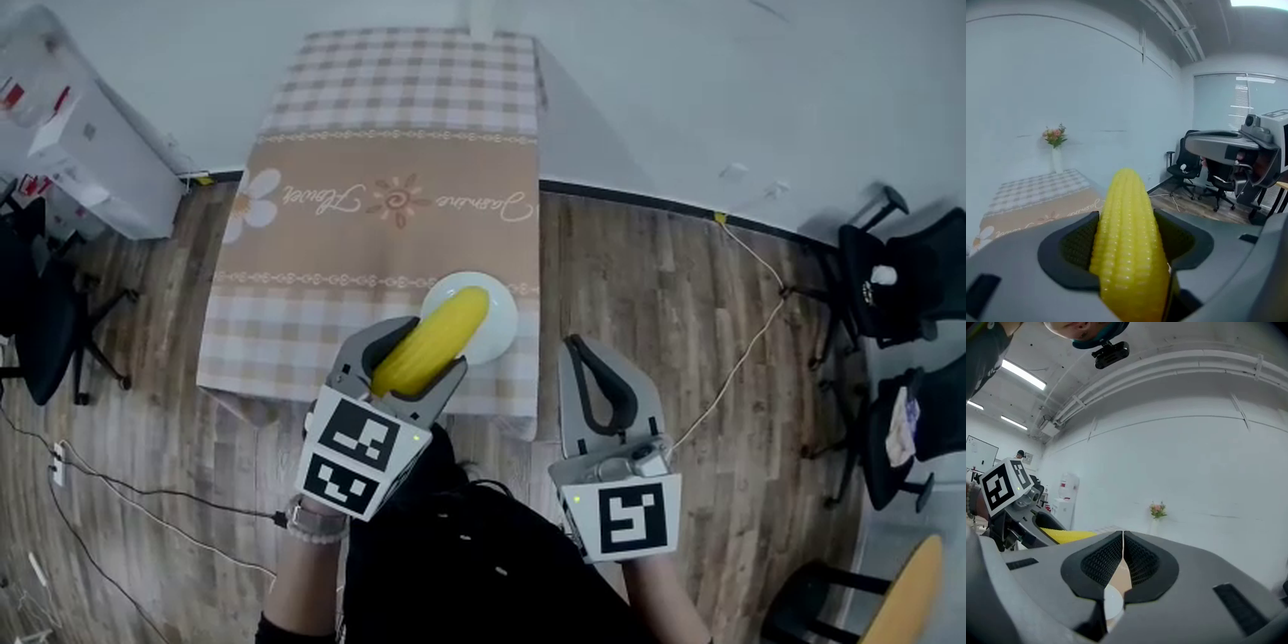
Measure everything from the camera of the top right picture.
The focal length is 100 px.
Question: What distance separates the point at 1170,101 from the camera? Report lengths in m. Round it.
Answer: 1.52 meters

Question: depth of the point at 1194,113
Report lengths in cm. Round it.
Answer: 172 centimeters

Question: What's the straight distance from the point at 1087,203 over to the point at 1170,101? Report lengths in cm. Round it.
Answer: 182 centimeters

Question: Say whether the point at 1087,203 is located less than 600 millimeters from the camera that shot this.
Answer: Yes

